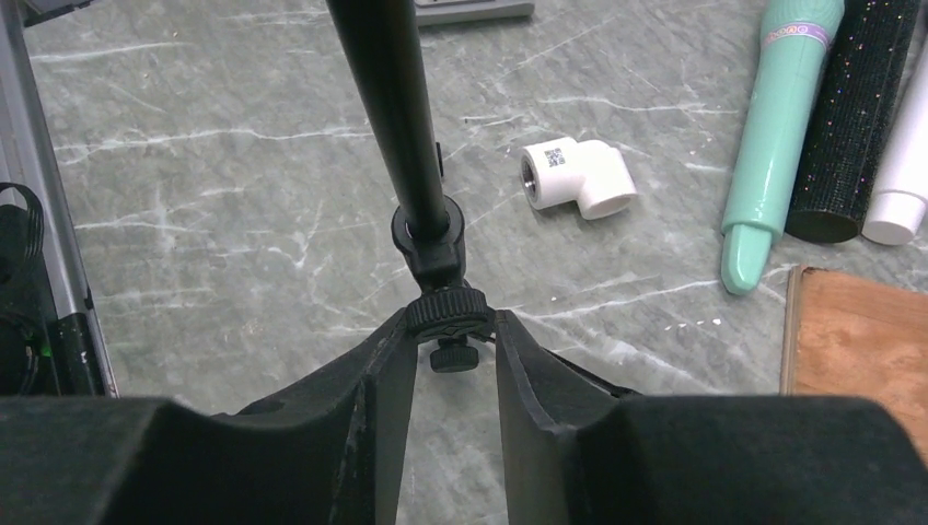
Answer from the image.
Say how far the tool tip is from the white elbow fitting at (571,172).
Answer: 147 mm.
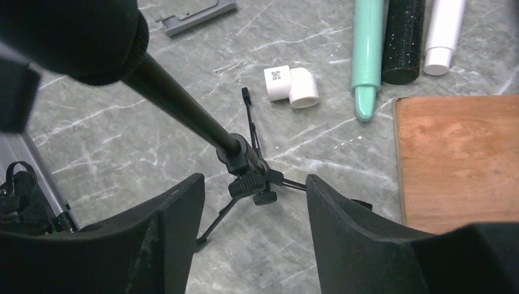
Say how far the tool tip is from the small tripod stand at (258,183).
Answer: 12 mm.
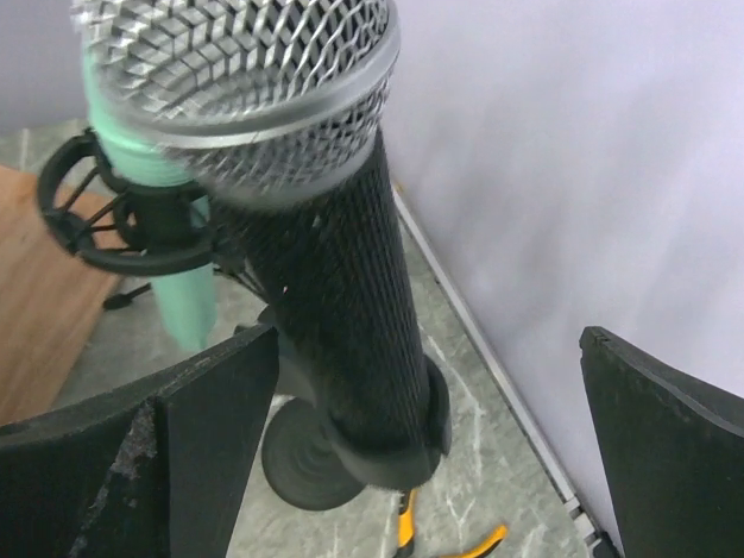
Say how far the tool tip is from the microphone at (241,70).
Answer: 92 mm.
